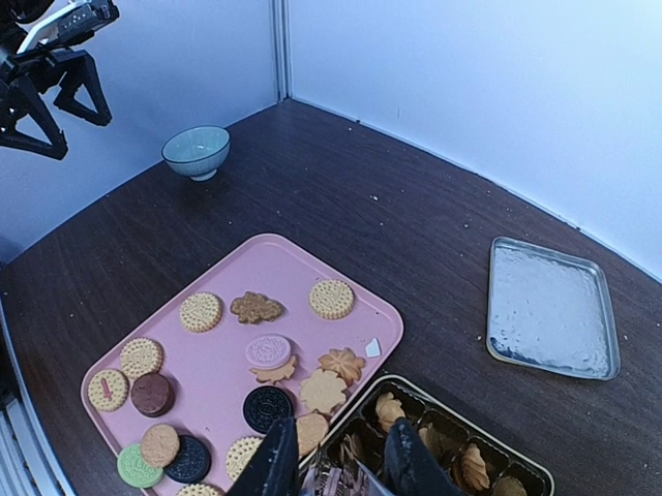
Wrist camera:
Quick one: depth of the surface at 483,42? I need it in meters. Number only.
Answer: 0.448
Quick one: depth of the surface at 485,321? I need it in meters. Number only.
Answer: 0.368
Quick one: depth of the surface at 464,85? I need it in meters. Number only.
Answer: 0.512
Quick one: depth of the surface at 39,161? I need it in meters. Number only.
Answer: 0.429
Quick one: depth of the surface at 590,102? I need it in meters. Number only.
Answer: 0.387
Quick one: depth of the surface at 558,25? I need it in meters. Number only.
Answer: 0.356
